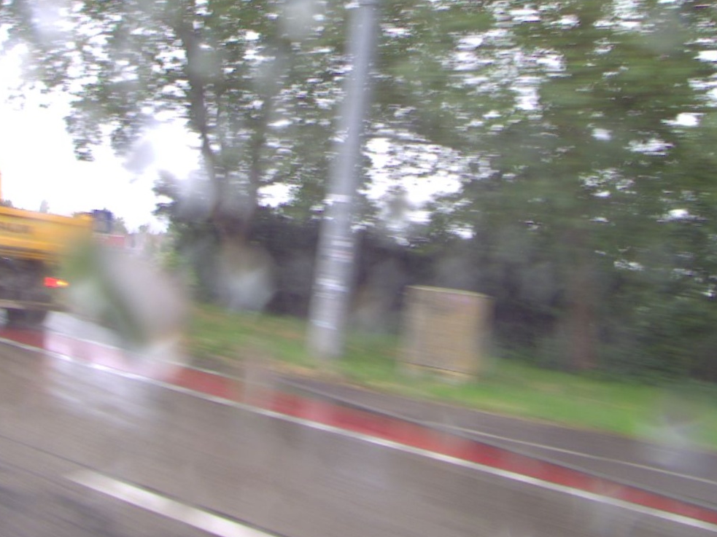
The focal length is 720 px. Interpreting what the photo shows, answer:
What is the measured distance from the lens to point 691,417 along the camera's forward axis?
10375mm

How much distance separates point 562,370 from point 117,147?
13.6 metres

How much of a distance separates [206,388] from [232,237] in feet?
44.3

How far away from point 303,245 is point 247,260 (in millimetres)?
4002

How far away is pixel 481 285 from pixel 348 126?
792 cm

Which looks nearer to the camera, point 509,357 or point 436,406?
point 436,406

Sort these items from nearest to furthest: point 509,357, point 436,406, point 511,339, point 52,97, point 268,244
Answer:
point 436,406 < point 509,357 < point 511,339 < point 268,244 < point 52,97

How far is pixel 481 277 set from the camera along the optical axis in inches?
742

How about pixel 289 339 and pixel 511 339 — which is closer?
pixel 289 339

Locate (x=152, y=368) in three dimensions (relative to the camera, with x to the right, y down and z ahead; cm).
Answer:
(-294, 137, 1003)

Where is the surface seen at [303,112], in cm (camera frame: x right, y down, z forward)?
(-126, -339, 1623)

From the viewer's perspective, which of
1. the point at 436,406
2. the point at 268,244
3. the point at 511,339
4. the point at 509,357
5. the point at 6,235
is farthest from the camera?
the point at 268,244

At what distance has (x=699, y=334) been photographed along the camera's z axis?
1701 centimetres

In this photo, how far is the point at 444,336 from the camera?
11.7 metres

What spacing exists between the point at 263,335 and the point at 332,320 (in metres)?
2.76

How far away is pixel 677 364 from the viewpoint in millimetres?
15714

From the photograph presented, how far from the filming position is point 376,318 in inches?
733

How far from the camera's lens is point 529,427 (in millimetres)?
9289

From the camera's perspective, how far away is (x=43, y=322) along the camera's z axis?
12.1 meters

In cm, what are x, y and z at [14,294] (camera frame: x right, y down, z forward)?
(-593, 44, 1208)

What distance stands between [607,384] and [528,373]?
60.3 inches

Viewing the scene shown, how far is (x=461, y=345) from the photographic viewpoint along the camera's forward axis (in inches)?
455
